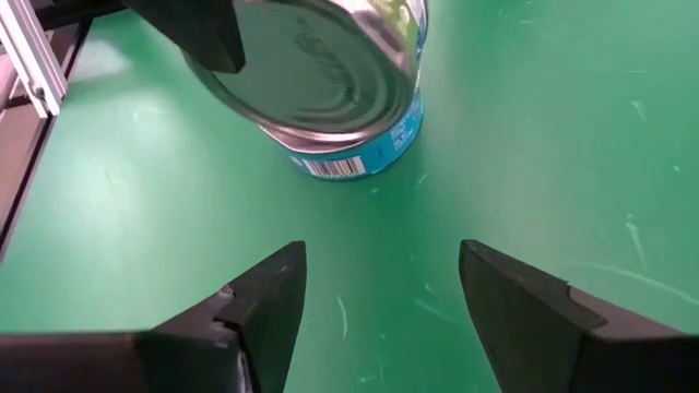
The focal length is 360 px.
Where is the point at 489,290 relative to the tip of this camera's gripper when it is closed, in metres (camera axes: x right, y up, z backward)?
(0.025, -0.005, 0.022)

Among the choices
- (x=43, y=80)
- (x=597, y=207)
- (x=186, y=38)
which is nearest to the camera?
(x=186, y=38)

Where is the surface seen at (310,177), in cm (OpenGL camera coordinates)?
(-1.9, 1.0, -19.1)

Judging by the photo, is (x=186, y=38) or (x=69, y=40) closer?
(x=186, y=38)

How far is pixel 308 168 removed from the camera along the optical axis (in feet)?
0.58

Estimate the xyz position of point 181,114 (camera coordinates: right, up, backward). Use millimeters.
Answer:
(-109, 54, -235)

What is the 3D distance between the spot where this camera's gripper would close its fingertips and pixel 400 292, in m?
0.06

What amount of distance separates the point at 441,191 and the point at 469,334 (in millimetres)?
64

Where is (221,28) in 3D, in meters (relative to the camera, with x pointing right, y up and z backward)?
(-0.029, 0.038, -0.081)

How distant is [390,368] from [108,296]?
0.16 m

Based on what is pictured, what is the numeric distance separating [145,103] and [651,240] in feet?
0.97

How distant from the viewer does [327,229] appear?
17.7 cm

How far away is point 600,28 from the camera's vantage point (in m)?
0.18

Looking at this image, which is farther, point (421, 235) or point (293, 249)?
point (421, 235)

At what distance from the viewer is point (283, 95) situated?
4.97 inches

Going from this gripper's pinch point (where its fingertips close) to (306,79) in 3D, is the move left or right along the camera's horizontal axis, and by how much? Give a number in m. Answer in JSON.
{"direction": "left", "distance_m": 0.024}

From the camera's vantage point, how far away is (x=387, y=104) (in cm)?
13.0

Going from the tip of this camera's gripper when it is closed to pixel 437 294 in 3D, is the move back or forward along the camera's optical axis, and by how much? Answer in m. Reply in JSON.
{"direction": "forward", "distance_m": 0.043}

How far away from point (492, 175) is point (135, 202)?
0.663ft

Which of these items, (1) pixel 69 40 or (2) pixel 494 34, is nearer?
(2) pixel 494 34

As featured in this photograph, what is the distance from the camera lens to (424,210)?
0.553 ft

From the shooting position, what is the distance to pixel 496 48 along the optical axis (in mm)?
194

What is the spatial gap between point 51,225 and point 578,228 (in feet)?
0.97

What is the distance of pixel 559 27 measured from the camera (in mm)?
189

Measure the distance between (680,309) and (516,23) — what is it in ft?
0.51

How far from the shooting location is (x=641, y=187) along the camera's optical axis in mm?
149

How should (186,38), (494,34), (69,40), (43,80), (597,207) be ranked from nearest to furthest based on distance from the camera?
1. (186,38)
2. (597,207)
3. (494,34)
4. (43,80)
5. (69,40)
